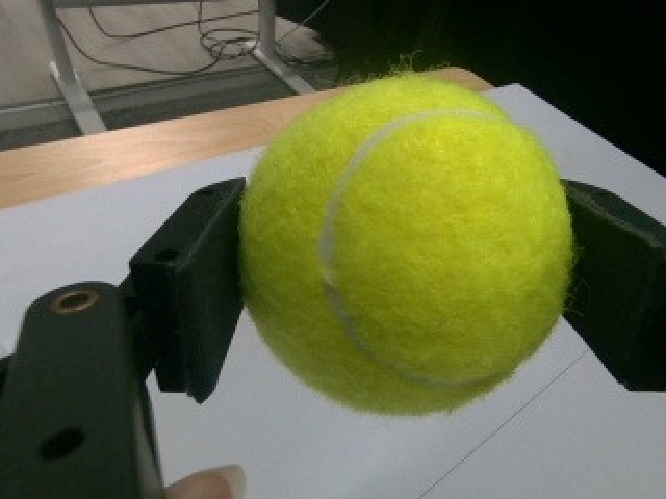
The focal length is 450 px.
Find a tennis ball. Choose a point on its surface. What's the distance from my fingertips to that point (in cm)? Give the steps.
Where the fingertips would meet: pixel (388, 229), depth ≈ 10.8 cm
Tennis ball: pixel (406, 254), depth ≈ 7.9 cm
Ahead = object depth - fingertip depth = 7.9 - 10.8 = -2.9 cm
Right of the fingertips ≈ 0.2 cm
Down from the fingertips ≈ 0.6 cm
Distance = sqrt(ahead^2 + right^2 + down^2) = sqrt((-2.9)^2 + 0.2^2 + 0.6^2) = 3.0 cm
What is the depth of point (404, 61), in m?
1.649
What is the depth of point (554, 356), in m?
0.305
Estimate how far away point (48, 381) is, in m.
0.057
